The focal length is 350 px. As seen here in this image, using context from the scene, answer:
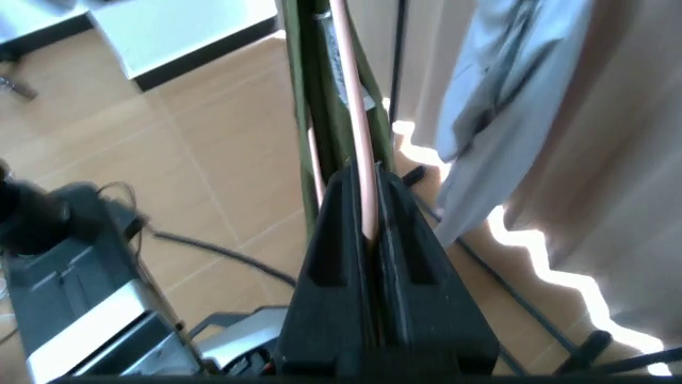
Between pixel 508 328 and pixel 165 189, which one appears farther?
pixel 165 189

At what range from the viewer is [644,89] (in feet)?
1.919

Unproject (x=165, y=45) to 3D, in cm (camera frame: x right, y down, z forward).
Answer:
(-91.4, -78.3, 179.3)

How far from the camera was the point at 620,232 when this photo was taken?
31.41 inches

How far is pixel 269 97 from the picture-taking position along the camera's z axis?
1.604 metres

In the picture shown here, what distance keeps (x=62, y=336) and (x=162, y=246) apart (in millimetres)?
919

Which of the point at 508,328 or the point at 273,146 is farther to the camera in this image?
the point at 273,146

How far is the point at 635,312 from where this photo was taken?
36.16 inches

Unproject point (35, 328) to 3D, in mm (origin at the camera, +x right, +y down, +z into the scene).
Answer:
(-369, 162, 413)

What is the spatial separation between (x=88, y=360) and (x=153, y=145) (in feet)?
4.441

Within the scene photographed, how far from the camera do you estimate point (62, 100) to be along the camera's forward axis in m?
1.810

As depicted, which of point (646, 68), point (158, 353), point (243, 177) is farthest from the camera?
point (243, 177)

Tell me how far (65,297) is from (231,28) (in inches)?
70.49

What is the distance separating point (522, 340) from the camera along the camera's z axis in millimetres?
949

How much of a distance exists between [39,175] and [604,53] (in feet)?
6.759

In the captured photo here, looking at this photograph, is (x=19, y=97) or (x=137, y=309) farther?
(x=19, y=97)

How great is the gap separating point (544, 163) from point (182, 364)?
876 mm

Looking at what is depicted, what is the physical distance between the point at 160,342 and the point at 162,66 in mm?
1713

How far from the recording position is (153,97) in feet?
5.675

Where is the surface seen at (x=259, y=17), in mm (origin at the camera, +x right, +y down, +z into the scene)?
(-427, -943, 1827)

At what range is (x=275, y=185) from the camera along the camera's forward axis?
1351mm

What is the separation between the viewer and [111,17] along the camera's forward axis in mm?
1598

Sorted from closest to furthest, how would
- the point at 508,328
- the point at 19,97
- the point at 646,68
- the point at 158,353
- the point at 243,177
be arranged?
the point at 158,353 → the point at 646,68 → the point at 508,328 → the point at 243,177 → the point at 19,97
